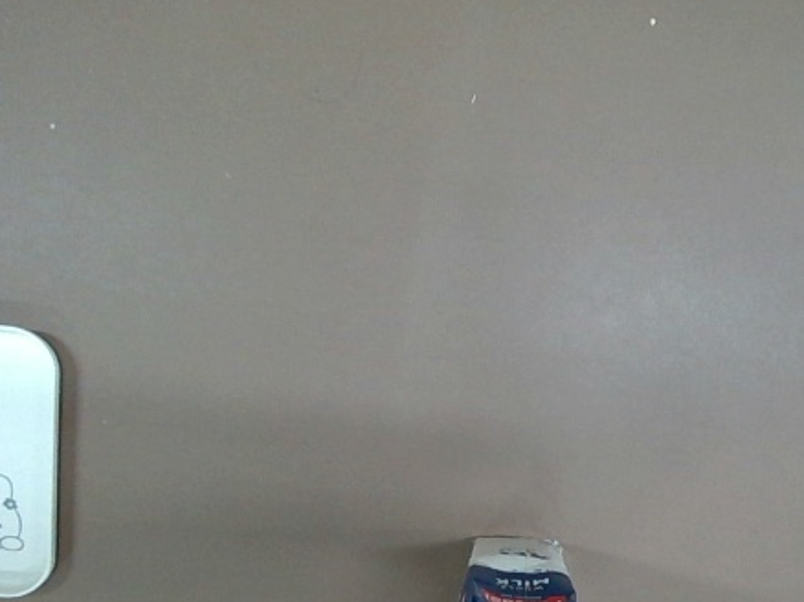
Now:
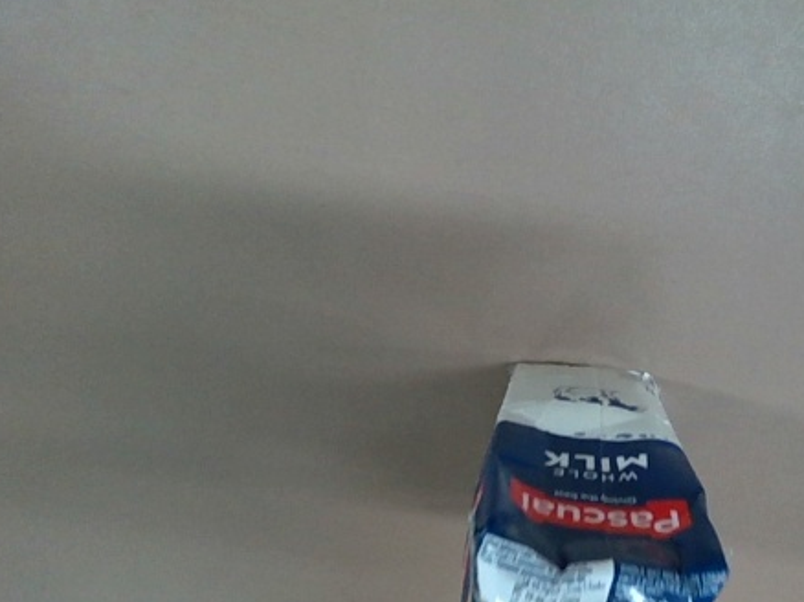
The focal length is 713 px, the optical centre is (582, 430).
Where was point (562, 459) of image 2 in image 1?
[505, 581]
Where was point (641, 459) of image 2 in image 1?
[545, 580]
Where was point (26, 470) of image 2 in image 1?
out of view
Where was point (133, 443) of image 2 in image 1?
[225, 597]
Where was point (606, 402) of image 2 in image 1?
[529, 555]
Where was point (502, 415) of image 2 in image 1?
[471, 562]
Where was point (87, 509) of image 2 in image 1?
out of view
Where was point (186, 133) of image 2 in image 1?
[289, 410]
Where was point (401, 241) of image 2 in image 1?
[409, 467]
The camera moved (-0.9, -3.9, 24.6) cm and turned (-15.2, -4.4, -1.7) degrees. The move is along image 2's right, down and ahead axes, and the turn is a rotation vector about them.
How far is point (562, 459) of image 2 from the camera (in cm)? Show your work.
Same point in image 1: (505, 581)
Lens distortion: small
With the camera's turn undone = (505, 581) rotated by (15.2, 4.4, 1.7) degrees = (560, 388)
Disparity in y = 388 - 459 = -71 px
Pixels from centre = 388 - 430 = -42 px
Depth = (focal length · move down - pixels from centre · move ahead) / disparity = (713 · (-3.9) - (-42) · 24.6) / (-71) = (-2780.7 - (-1033.2)) / (-71) = -1747.5 / (-71) = 24.6 cm
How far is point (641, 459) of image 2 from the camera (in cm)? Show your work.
Same point in image 1: (545, 580)
Lens distortion: small
With the camera's turn undone = (545, 580) rotated by (15.2, 4.4, 1.7) degrees = (599, 388)
Disparity in y = 388 - 459 = -71 px
Pixels from centre = 388 - 430 = -42 px
Depth = (focal length · move down - pixels from centre · move ahead) / disparity = (713 · (-3.9) - (-42) · 24.6) / (-71) = (-2780.7 - (-1033.2)) / (-71) = -1747.5 / (-71) = 24.6 cm
